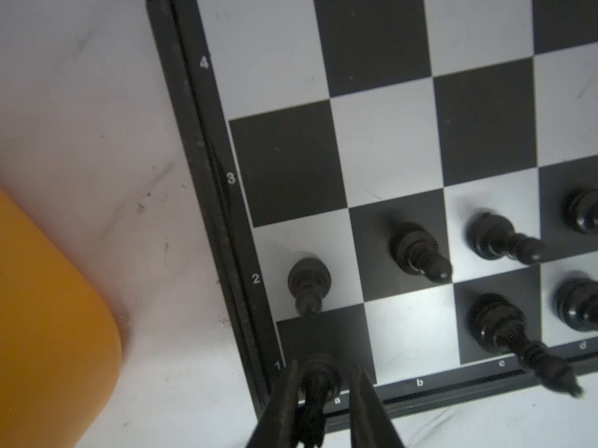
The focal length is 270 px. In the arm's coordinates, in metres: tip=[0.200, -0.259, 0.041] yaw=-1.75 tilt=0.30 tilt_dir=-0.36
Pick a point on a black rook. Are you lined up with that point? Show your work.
Black rook: pixel (319, 383)
Spot straight below the gripper: (322, 384)
Gap right in the image: about -0.001 m
Gap up in the image: about 0.001 m
Image right, in the arm's axes = (cos(yaw), sin(yaw)) = (cos(-1.75), sin(-1.75)) = (-0.178, -0.984)
Image up, in the arm's axes = (-sin(yaw), cos(yaw)) = (0.984, -0.178)
Move = gap right * image right + gap up * image up = -0.001 * (-0.178, -0.984) + 0.001 * (0.984, -0.178) = (0.001, 0.001) m
Target = tip + move = (0.200, -0.259) + (0.001, 0.001) = (0.201, -0.258) m
Length of the move = sqrt(0.001^2 + 0.001^2) = 0.001 m
Lined up (within 0.02 m)? 0.001 < 0.02, so yes
